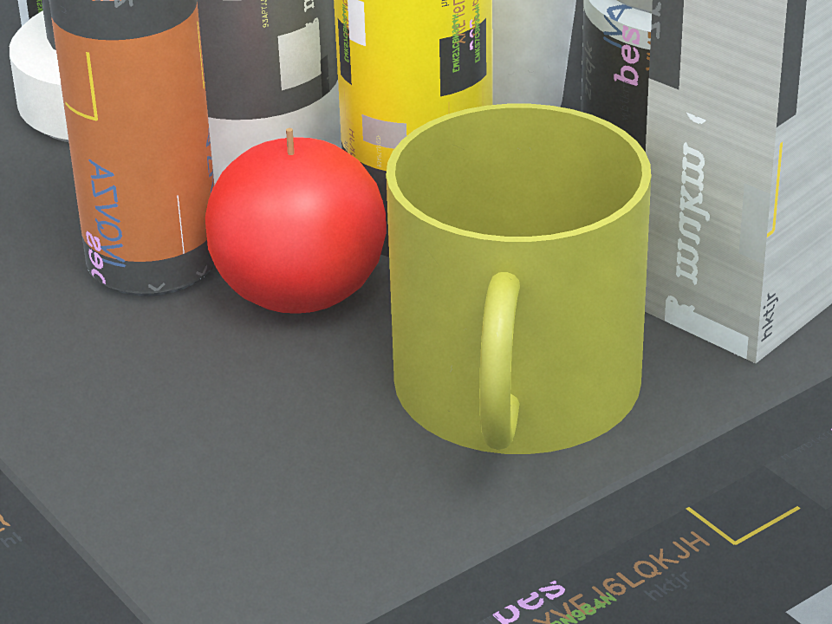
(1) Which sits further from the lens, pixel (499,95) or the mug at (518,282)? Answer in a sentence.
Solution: Between the mug at (518,282) and pixel (499,95), the more distant from the lens is pixel (499,95).
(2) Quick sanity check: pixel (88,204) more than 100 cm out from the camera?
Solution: No.
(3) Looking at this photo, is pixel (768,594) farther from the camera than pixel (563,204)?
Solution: Yes.
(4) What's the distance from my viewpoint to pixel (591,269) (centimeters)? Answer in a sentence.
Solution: The camera is separated from pixel (591,269) by 68.5 cm.
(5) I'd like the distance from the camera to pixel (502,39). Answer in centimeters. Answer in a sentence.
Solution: The depth of pixel (502,39) is 87.8 cm.
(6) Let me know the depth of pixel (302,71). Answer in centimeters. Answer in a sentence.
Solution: Pixel (302,71) lies at roughly 83.4 cm from the camera.
